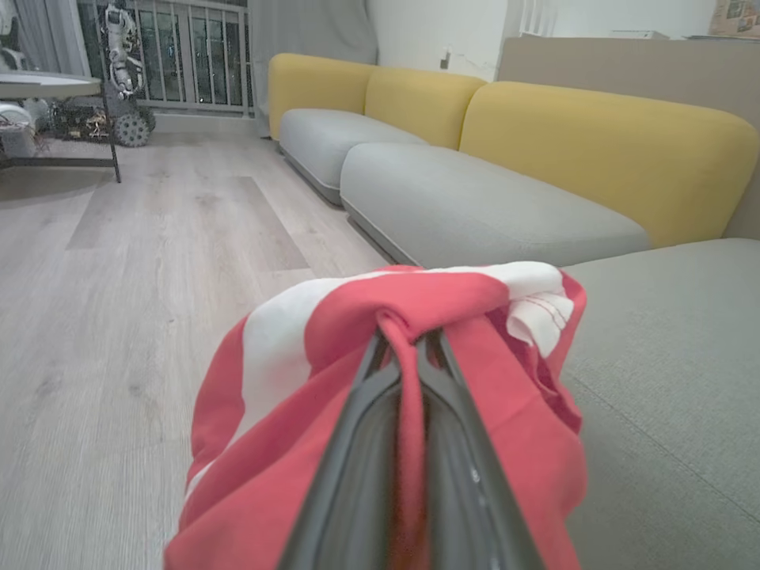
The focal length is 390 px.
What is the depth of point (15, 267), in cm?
110.9
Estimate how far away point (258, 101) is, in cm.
327.2
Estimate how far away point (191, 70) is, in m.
3.19
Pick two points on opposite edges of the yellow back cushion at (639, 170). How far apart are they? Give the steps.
True size ≈ 117.5 cm
Endpoints: (460, 142), (744, 187)
Apparent size = √((744 - 460)² + (187 - 142)²) = 288 px
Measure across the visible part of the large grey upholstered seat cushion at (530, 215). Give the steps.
True size ≈ 113.2 cm
Endpoints: (343, 199), (639, 225)
Apparent size = √((639 - 343)² + (225 - 199)²) = 297 px
